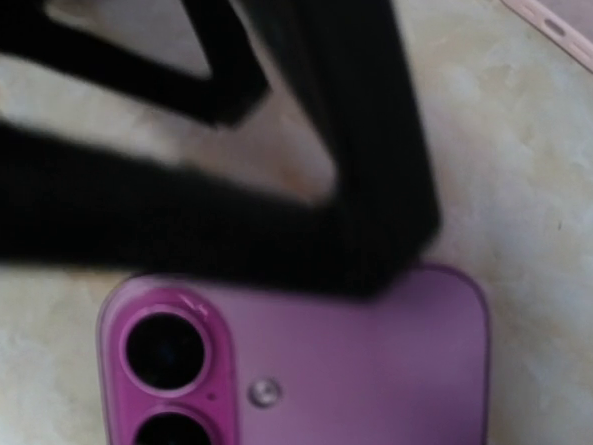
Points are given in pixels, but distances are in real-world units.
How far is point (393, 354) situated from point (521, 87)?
0.16 m

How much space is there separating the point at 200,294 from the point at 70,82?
13.0 cm

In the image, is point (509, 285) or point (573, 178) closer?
point (509, 285)

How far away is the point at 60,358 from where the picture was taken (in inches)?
5.63

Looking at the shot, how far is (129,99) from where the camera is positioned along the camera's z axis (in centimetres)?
17.7

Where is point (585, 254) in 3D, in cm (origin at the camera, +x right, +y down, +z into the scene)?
(11.0, 1.2, 17.9)

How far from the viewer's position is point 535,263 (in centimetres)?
17.5

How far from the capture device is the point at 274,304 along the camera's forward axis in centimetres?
8.7

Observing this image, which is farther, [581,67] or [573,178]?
[581,67]

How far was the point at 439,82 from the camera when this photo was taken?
19.8cm

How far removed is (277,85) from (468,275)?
97mm

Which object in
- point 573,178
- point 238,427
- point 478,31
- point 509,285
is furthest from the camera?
point 478,31

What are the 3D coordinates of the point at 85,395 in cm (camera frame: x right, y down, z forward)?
(-6.3, 5.1, 14.0)

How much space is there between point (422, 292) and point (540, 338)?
4.08 inches

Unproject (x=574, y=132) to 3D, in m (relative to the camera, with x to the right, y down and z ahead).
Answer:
(0.118, -0.038, 0.199)

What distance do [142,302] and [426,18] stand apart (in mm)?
181

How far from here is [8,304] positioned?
146mm

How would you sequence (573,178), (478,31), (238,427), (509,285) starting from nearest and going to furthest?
(238,427) → (509,285) → (573,178) → (478,31)

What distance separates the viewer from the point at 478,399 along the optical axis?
8.8 cm

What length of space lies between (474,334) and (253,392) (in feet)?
0.13

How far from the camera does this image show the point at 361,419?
8.7 cm

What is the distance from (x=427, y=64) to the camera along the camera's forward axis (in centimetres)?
20.0

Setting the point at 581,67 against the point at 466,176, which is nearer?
the point at 466,176
